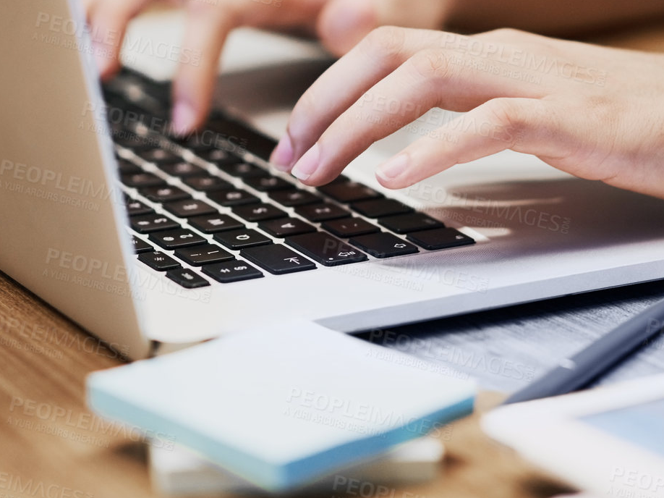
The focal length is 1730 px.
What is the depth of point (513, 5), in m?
0.815
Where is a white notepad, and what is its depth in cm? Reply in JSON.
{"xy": [282, 399], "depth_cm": 42.9}
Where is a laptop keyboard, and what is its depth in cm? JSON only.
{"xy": [244, 202], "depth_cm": 55.9}
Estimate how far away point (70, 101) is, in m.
0.444
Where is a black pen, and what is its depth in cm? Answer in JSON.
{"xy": [605, 351], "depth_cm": 47.7}
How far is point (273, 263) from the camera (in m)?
0.507
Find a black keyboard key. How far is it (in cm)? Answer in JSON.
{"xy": [327, 250], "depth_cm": 52.2}
